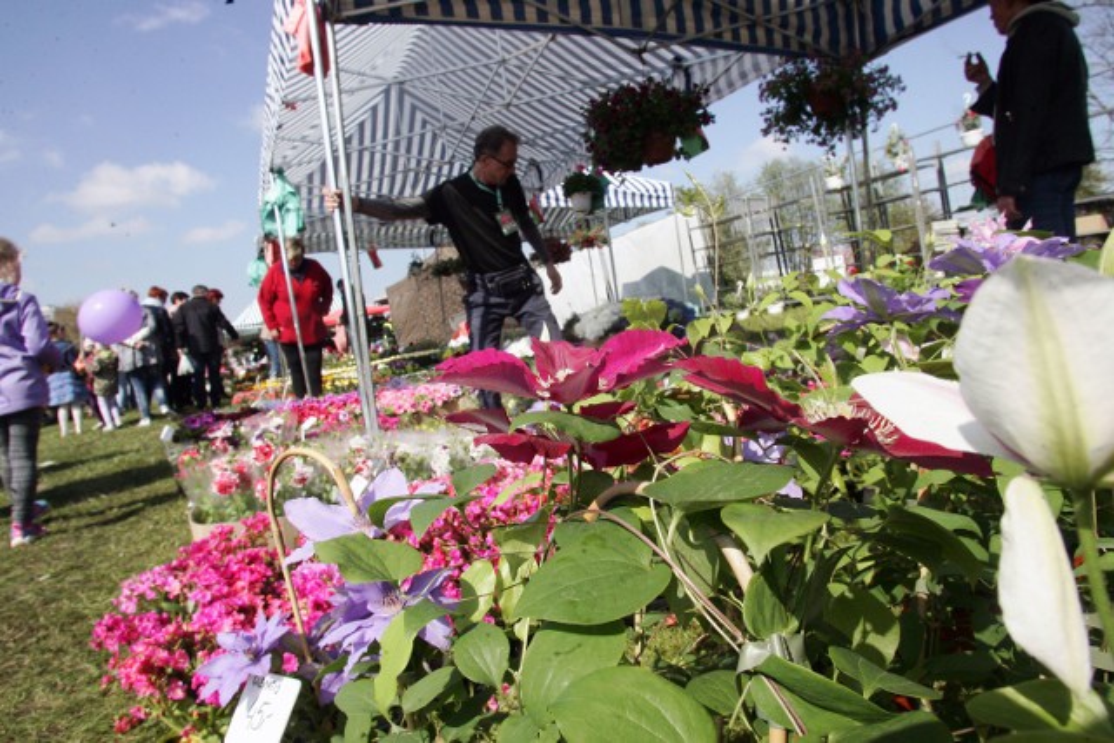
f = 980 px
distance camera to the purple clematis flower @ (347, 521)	26.9 inches
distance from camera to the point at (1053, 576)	13.9 inches
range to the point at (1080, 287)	13.8 inches
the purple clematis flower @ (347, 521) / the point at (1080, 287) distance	19.3 inches
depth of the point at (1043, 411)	14.4 inches
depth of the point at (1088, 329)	14.0 inches
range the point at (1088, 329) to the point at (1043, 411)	1.3 inches
